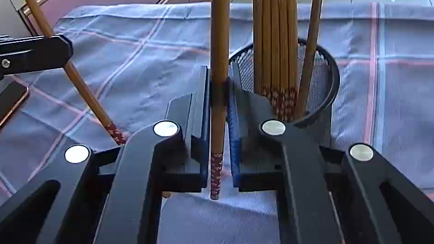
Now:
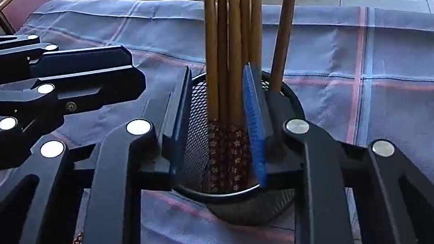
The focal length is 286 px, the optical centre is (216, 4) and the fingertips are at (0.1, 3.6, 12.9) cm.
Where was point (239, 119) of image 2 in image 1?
[286, 84]
